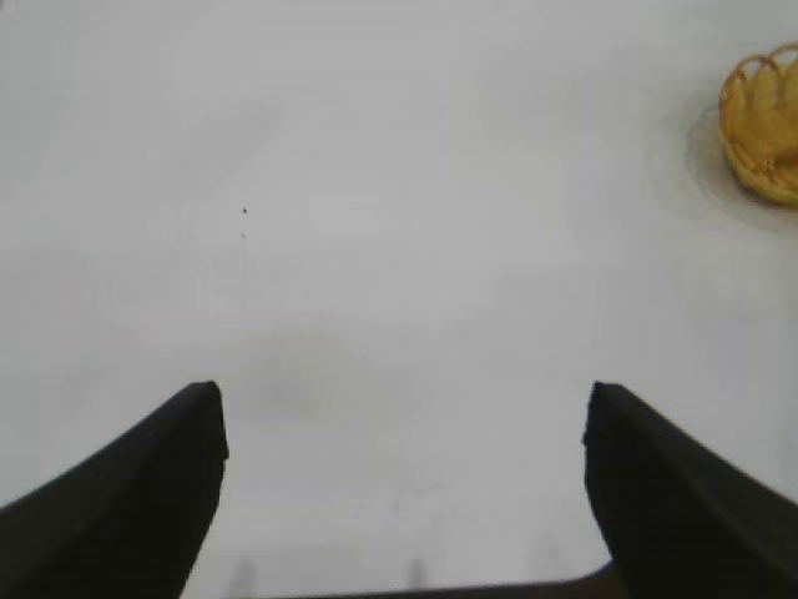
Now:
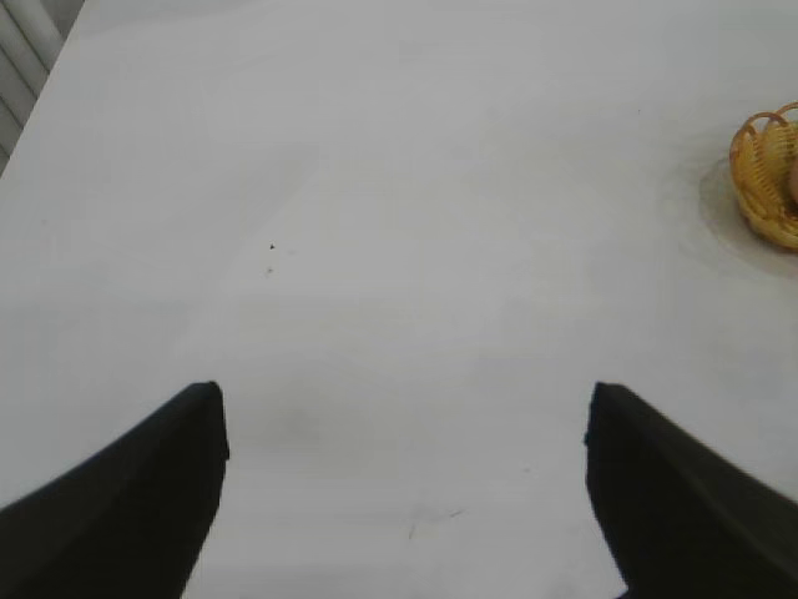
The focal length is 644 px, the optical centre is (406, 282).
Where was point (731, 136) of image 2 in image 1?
[720, 82]
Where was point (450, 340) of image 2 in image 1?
[434, 300]
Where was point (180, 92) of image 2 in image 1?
[143, 38]
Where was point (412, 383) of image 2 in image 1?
[395, 345]
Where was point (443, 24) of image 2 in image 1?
out of view
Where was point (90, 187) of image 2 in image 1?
[51, 143]
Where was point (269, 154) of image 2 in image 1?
[241, 105]
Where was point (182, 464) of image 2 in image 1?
on the gripper
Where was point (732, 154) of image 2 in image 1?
[722, 101]
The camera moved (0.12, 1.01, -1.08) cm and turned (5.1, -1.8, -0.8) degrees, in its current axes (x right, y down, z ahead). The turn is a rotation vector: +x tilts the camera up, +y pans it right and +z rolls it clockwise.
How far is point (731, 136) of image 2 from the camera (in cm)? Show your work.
Match in image 1: (720, 82)
Lens distortion: small
Corrected for the turn = (720, 82) rotated by (-5.1, 1.8, 0.8) degrees = (740, 145)
Parallax in x = 740 - 731 = 9 px, too small to triangulate
Estimated depth ≈ 49.1 cm
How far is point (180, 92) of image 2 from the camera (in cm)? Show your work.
Match in image 1: (143, 38)
Lens distortion: small
Corrected for the turn = (143, 38) rotated by (-5.1, 1.8, 0.8) degrees = (176, 101)
Parallax in y = 101 - 92 = 9 px, too small to triangulate
Estimated depth ≈ 50.8 cm
